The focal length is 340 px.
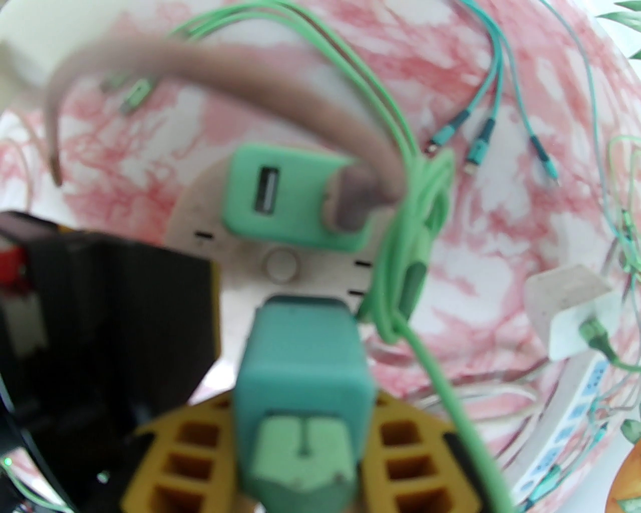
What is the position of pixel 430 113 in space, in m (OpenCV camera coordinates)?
(0.070, -0.070, 0.160)

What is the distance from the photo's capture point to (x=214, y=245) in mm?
132

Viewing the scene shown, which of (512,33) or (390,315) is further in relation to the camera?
(512,33)

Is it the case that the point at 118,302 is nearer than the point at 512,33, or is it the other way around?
the point at 118,302

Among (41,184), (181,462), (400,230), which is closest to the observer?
(181,462)

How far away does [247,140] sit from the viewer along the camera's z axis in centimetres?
15.5

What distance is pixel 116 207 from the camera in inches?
6.03

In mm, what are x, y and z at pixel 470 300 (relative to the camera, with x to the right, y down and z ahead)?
(100, 34, 177)

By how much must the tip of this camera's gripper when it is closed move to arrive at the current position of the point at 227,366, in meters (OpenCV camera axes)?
(-0.041, 0.017, 0.077)

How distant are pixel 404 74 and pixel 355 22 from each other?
0.04 meters

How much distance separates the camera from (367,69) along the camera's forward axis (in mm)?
154

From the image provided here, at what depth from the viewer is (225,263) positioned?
0.13 m

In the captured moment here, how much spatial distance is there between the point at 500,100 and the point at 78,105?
249 millimetres

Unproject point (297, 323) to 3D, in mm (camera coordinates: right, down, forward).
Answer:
(-1, 20, 81)

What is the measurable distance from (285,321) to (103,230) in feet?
0.41

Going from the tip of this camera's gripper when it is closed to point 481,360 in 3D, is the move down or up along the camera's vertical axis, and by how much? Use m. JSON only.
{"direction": "down", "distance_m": 0.028}

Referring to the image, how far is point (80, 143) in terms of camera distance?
0.15 meters

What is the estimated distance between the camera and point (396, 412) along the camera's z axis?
7.1cm

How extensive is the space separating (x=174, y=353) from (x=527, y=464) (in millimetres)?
308

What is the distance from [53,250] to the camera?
0.05 meters

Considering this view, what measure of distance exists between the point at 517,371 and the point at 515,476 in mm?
127

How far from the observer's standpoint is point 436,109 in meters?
0.16

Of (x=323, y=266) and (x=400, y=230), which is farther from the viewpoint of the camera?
(x=323, y=266)

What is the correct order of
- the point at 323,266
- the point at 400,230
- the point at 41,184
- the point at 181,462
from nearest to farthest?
the point at 181,462, the point at 400,230, the point at 323,266, the point at 41,184

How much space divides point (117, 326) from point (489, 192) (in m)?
0.19

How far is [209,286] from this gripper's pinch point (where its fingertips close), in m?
0.05

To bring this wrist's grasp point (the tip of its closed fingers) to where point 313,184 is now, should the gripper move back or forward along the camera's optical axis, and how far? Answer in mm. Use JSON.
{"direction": "forward", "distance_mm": 22}
